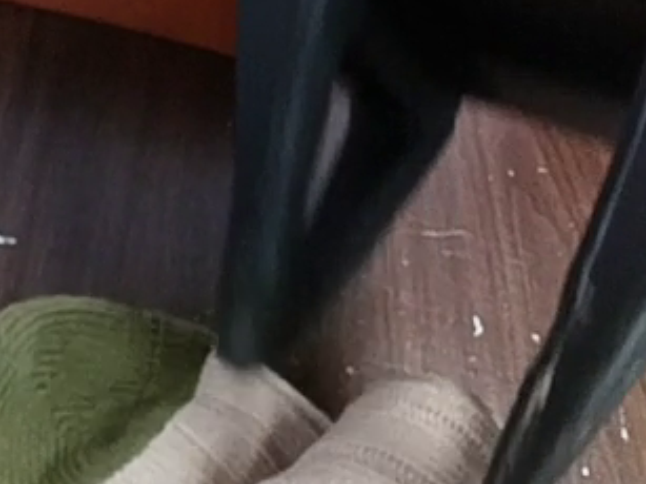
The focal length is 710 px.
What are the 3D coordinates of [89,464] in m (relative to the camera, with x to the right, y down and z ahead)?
(-0.041, 0.038, 0.114)

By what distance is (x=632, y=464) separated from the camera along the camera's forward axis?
0.594ft

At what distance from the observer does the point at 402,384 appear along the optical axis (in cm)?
11.3

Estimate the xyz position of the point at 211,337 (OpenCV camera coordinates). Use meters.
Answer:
(-0.022, 0.019, 0.140)

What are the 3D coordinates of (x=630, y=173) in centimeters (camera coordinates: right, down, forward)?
(3.6, -0.8, 7.7)

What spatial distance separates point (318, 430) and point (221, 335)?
0.028m

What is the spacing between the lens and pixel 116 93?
0.199 metres

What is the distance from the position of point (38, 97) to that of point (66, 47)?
0.027m

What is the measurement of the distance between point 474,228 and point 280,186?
121 millimetres

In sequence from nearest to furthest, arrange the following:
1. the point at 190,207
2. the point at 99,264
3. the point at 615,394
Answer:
the point at 615,394 → the point at 99,264 → the point at 190,207

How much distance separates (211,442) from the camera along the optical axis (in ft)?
0.380

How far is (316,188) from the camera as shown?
121mm

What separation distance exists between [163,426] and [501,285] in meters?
0.120

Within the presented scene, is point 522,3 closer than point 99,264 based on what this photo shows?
Yes

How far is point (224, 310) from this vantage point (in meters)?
0.114

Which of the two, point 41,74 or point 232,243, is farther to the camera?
point 41,74

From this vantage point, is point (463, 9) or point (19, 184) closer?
point (463, 9)

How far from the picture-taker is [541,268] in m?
0.218

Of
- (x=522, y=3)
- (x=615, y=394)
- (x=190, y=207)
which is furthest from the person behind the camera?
(x=190, y=207)

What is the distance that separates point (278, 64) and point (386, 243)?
100mm

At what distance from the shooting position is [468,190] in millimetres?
229

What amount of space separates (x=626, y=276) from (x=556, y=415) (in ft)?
0.062

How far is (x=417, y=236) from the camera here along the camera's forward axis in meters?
0.206
